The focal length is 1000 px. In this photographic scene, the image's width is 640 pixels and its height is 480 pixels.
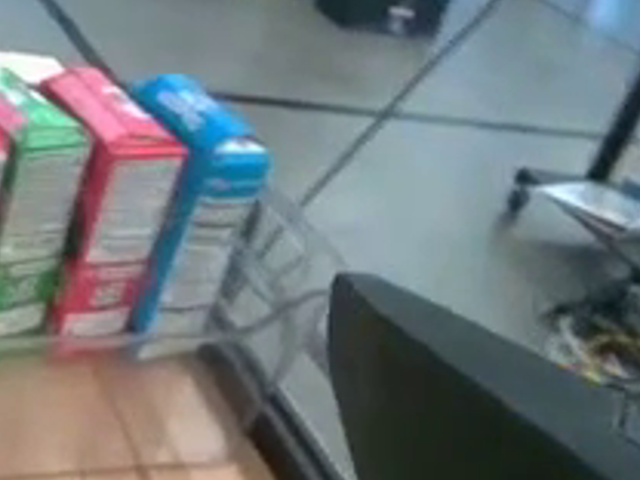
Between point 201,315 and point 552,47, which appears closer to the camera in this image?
point 201,315

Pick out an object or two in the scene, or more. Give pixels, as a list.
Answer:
- clear bin [1, 235]

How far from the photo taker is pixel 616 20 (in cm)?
559.7

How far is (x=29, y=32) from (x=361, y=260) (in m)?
1.351

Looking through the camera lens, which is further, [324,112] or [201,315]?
[324,112]

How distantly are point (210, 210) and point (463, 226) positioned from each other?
99.69 inches

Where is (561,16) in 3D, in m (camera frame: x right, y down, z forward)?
(1.212, -1.176, 5.596)

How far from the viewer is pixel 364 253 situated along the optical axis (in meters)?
2.613

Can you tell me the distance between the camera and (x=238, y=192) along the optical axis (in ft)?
1.563

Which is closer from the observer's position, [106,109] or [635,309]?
[106,109]

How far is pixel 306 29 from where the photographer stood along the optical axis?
13.531ft

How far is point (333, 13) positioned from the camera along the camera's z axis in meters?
4.371

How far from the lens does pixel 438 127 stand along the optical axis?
3593mm

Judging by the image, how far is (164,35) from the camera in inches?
137.74

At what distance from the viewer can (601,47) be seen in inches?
209.58

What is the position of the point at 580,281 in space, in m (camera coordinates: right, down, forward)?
(0.648, 0.097, 2.902)

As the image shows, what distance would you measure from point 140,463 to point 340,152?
2691mm

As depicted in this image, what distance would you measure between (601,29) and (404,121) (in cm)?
244.1
